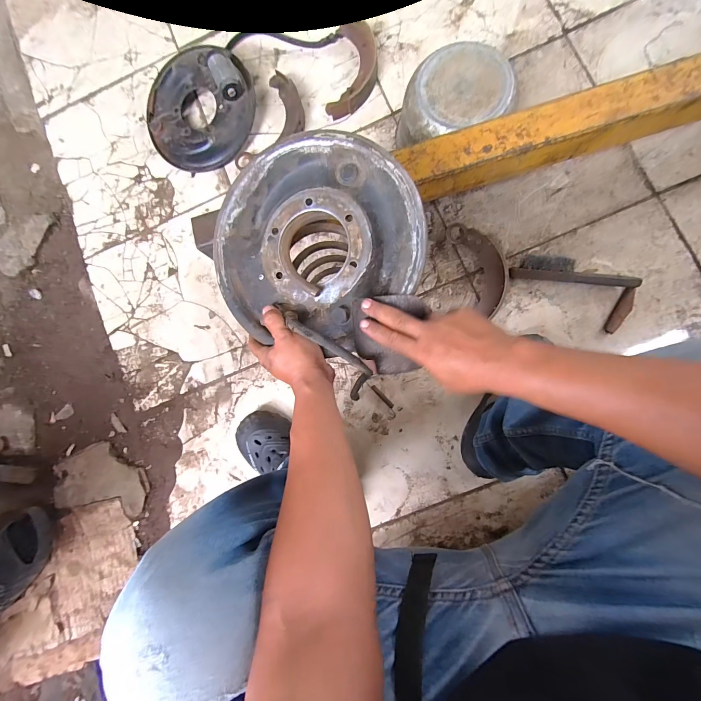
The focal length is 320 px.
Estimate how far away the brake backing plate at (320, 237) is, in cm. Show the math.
Edge pixels: (213, 237), (428, 237)
True size ≈ 26.6 cm
Size in the image = 428 − 213 = 215 px
Depth = focal length × true size ÷ size in the image = 320 × 26.6 ÷ 215 = 39.6 cm
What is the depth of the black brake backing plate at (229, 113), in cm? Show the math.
Edge pixels: (201, 45), (201, 172)
True size ≈ 28.7 cm
Size in the image = 172 − 45 = 127 px
Depth = focal length × true size ÷ size in the image = 320 × 28.7 ÷ 127 = 72.3 cm
